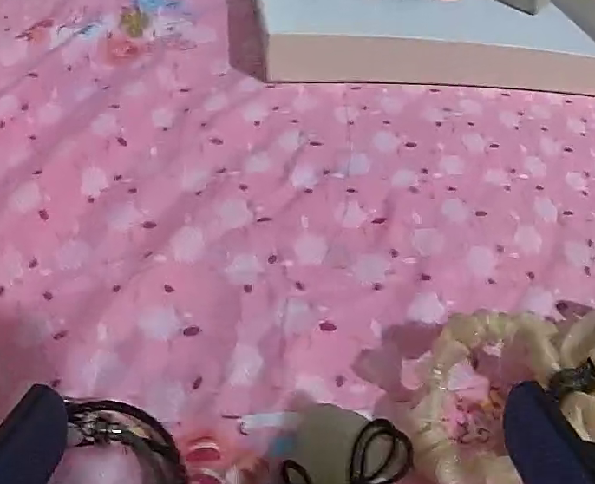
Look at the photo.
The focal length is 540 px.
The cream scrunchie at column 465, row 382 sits 18.5 cm from the camera.
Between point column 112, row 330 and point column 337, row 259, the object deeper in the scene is point column 337, row 259.
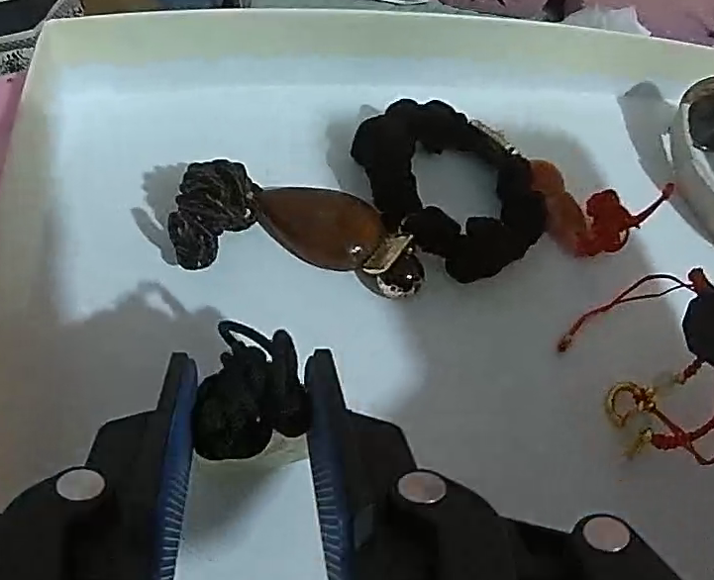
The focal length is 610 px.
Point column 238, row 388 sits 12.3 cm from the camera.
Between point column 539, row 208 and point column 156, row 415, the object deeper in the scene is point column 539, row 208.
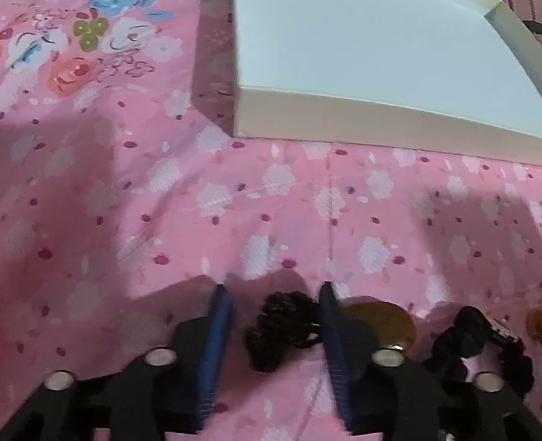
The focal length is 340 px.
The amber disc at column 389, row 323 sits 12.8 cm from the camera.
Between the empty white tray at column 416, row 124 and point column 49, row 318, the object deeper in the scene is the empty white tray at column 416, row 124.
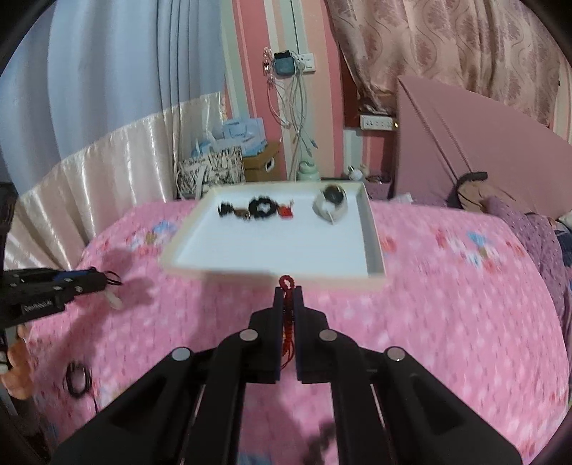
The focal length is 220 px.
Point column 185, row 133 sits 71.5 cm from the camera.
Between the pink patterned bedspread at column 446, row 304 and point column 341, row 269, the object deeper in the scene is point column 341, row 269.
